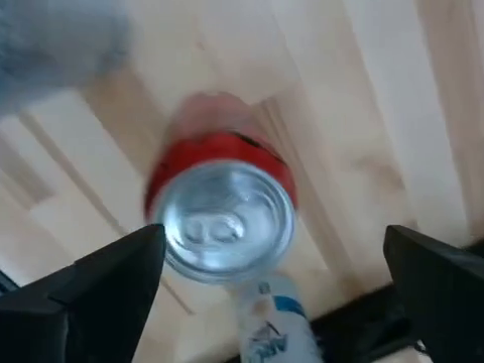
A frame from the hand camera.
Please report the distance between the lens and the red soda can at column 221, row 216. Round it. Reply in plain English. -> The red soda can at column 221, row 216 has a depth from the camera of 12cm.
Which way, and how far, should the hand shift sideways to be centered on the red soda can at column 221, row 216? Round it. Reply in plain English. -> The horizontal offset in the image from the tool tip to the red soda can at column 221, row 216 is 2cm left.
